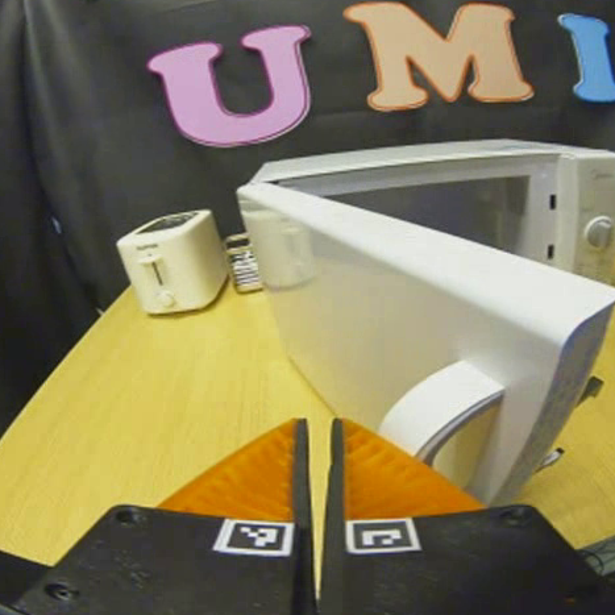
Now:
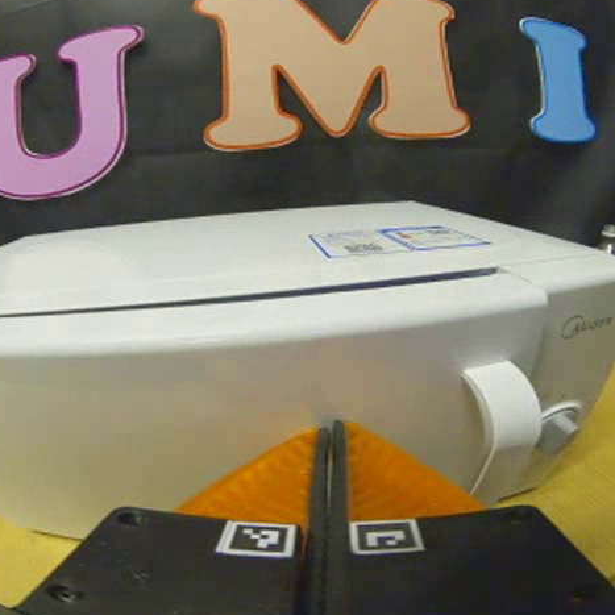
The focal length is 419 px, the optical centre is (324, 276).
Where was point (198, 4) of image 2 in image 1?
[346, 13]
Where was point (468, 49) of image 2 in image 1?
[524, 38]
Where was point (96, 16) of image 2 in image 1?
[263, 15]
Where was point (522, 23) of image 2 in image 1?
[560, 18]
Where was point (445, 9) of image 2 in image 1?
[508, 13]
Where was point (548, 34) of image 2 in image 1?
[580, 26]
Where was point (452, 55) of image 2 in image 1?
[516, 45]
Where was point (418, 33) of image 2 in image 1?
[492, 31]
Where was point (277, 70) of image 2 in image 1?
[408, 58]
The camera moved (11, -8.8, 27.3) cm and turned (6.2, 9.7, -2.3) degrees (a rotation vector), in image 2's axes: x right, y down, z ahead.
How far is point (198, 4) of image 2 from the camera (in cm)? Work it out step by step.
In image 1: (346, 13)
Lens distortion: too large to triangulate
Depth ~ 43.6 cm
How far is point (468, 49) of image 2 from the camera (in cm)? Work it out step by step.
In image 1: (524, 38)
Lens distortion: too large to triangulate
Depth ~ 48.8 cm
